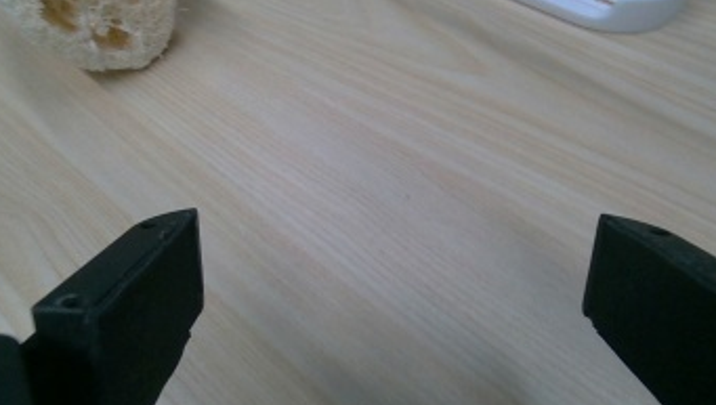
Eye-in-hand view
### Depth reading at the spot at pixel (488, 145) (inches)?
6.4 in.

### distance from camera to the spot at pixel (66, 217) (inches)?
6.1 in.

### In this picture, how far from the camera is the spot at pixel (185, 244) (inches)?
3.2 in.

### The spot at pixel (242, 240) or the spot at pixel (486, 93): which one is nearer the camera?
The spot at pixel (242, 240).

